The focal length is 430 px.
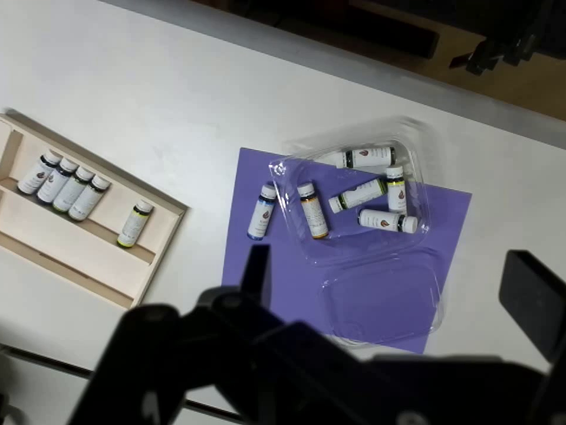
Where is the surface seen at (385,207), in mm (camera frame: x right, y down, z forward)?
(143, -7, 593)

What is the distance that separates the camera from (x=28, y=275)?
697 millimetres

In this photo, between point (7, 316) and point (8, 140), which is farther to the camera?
point (7, 316)

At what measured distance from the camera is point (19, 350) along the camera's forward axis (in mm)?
744

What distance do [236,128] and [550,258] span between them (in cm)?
48.4

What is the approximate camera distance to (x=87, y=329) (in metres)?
0.714

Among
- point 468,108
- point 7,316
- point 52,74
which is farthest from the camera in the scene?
point 7,316

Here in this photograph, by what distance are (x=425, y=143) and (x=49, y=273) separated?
22.91 inches

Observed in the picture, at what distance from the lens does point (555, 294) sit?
12.3 centimetres

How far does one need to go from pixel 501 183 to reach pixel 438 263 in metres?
0.141

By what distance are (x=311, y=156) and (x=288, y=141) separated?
3.7 centimetres

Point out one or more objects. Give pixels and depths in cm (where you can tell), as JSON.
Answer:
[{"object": "purple mat", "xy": [294, 288], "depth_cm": 65.1}, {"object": "light wood tray", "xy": [61, 272], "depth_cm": 67.4}, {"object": "clear plastic container", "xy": [345, 239]}, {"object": "blue-banded bottle", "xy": [263, 213], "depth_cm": 60.3}, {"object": "yellow-banded bottle", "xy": [133, 224], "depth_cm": 62.9}]

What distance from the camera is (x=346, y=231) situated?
24.17 inches

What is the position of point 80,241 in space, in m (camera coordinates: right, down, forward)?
(-0.303, 0.044, 0.669)

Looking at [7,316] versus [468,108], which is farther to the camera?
[7,316]

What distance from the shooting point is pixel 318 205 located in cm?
59.5

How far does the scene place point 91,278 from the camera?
0.684 metres

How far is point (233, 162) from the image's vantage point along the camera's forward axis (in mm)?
612
